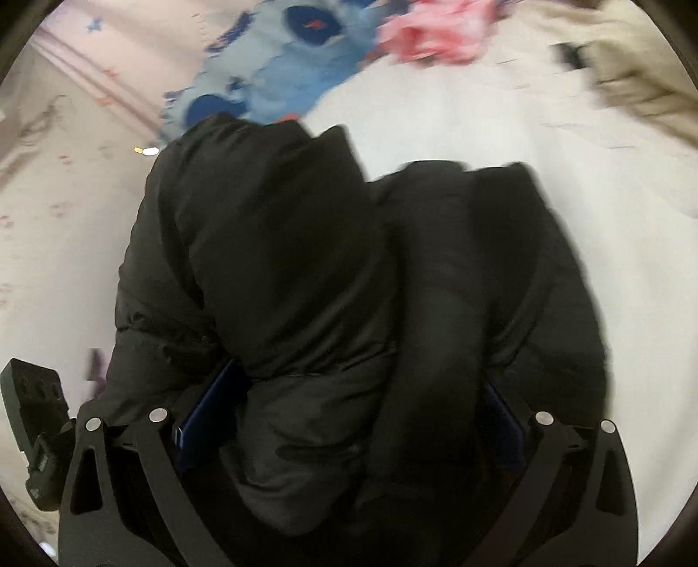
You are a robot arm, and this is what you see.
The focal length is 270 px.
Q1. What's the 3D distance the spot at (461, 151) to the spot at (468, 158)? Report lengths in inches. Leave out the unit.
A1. 0.7

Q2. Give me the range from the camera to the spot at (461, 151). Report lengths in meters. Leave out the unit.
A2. 0.265

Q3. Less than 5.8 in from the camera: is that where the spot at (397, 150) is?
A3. No

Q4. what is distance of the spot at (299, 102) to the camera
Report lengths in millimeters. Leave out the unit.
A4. 819

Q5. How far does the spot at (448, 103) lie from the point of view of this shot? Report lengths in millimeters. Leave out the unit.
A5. 328

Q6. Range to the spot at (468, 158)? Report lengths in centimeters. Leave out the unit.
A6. 25.4

